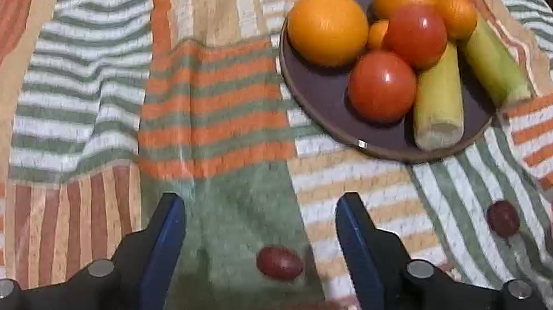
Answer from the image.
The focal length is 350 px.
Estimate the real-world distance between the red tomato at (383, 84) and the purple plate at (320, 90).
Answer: Estimated: 5.5 centimetres.
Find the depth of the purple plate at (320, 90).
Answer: 26.7 centimetres from the camera.
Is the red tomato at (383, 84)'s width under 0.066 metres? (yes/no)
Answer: Yes.
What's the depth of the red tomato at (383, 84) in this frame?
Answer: I'd estimate 22.6 centimetres.
